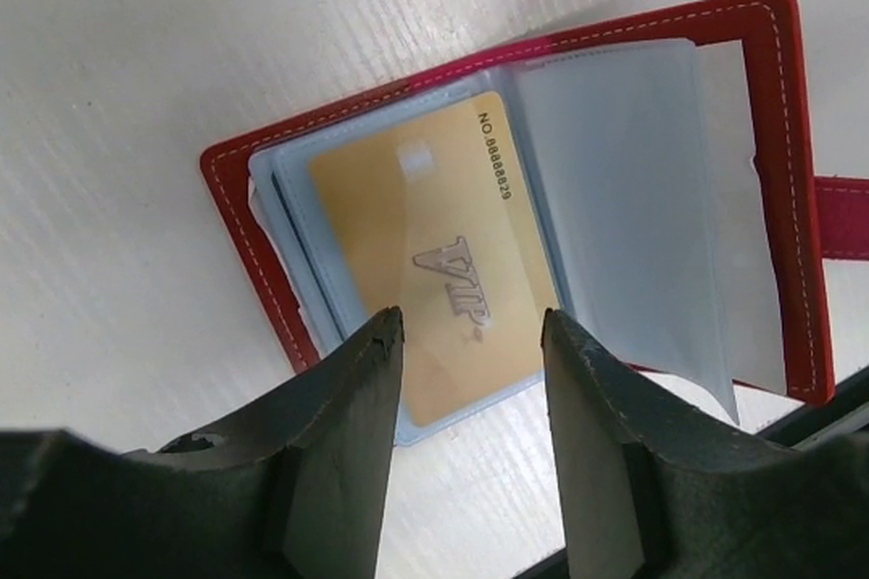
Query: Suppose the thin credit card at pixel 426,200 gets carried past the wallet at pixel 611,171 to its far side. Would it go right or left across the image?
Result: Right.
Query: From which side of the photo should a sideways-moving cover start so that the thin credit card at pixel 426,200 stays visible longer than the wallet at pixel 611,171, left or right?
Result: Right.
